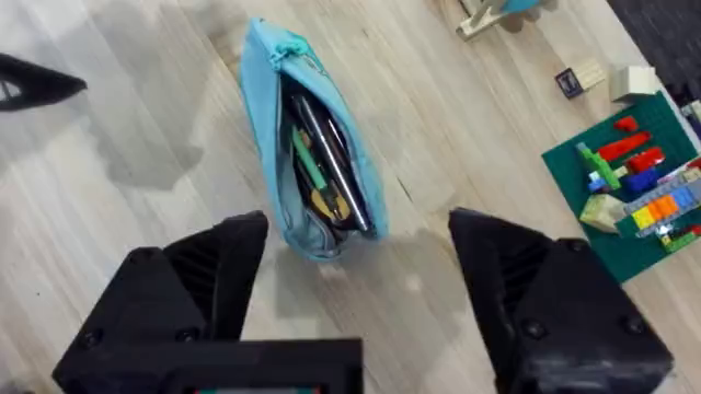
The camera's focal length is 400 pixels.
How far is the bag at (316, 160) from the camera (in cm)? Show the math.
Physical span ≈ 20.6 cm
Opposite edges: (283, 30), (340, 251)
Apparent span = √((340 - 283)² + (251 - 30)²) = 228 px
Distance from the camera = focal length · physical span / apparent span = 400 · 20.6 / 228 = 36.1 cm
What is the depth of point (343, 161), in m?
0.37
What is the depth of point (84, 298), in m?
0.39
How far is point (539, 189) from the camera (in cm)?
42.8
